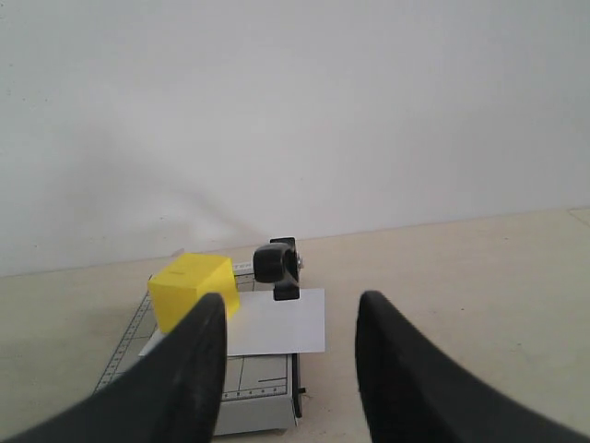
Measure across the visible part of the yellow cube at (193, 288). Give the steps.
Actual size ≈ 8.4 cm
Edge pixels: (151, 299), (234, 278)
Apparent size = √((234 − 151)² + (299 − 278)²) = 86 px
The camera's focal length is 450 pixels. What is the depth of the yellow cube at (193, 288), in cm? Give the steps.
Distance = focal length × actual size / apparent size = 450 × 8.4 / 86 = 44.0 cm
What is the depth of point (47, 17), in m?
0.579
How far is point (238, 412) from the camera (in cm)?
37.2
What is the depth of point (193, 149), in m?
0.651
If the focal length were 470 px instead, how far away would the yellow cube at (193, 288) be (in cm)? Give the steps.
Distance = focal length × actual size / apparent size = 470 × 8.4 / 86 = 45.9 cm
